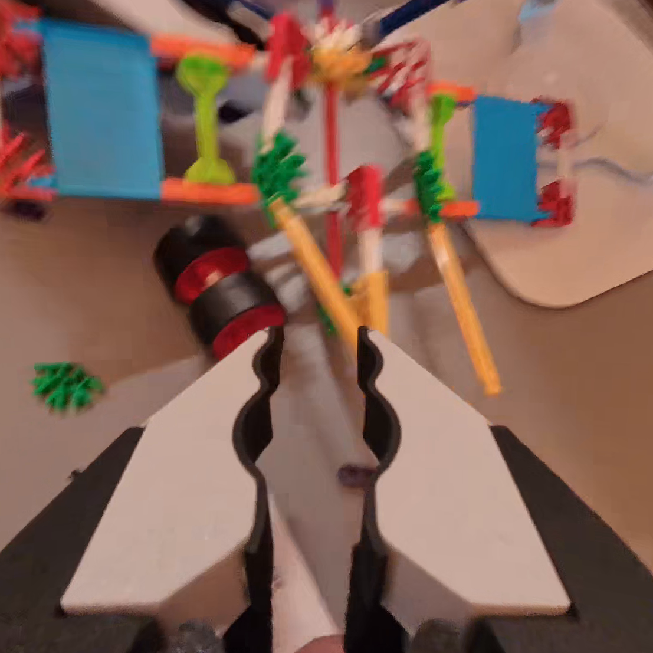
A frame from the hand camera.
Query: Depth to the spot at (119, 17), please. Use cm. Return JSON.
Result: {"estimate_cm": 19.7}
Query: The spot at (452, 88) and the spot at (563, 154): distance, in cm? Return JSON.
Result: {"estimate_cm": 7.6}
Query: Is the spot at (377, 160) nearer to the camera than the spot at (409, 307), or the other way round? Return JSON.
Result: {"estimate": "spot at (409, 307)"}
